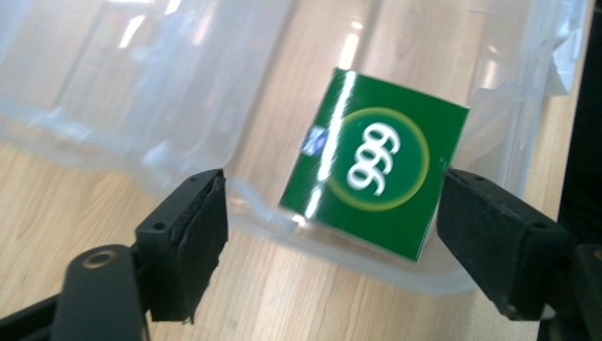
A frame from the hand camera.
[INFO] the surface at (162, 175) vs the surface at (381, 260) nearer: the surface at (381, 260)
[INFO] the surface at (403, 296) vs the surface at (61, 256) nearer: the surface at (403, 296)
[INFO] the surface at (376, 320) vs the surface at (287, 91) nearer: the surface at (376, 320)
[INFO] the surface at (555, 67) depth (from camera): 23.1 centimetres
